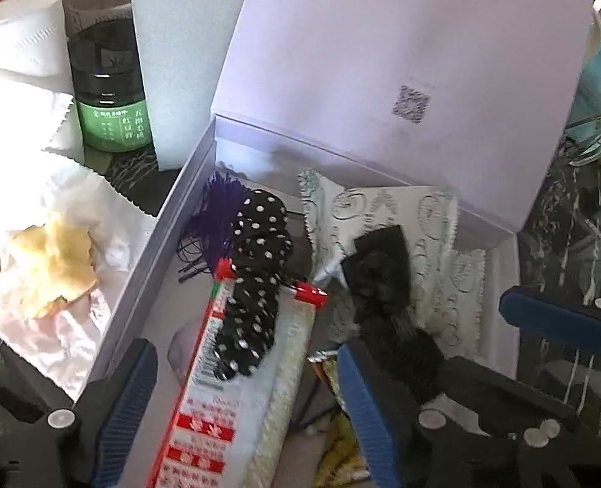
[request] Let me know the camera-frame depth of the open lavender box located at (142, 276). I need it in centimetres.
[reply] ~18.1cm
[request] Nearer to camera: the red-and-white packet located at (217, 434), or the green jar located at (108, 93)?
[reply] the red-and-white packet
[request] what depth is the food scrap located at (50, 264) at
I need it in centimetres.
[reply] ~16.5cm
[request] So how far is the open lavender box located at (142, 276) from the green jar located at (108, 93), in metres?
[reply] ~0.121m
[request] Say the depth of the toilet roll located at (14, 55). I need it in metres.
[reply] ~0.131m
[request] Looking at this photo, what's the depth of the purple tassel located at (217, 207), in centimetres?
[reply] ~24.8cm
